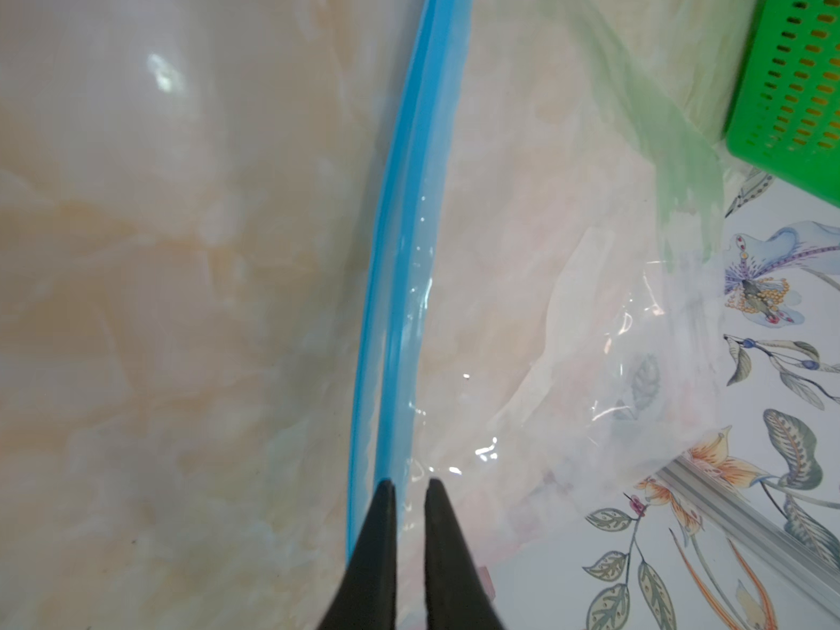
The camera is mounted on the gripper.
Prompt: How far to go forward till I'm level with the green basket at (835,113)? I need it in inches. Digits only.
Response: 5.9

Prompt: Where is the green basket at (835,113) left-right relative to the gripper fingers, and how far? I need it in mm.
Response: 220 right

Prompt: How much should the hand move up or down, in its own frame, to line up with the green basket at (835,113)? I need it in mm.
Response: 86 up

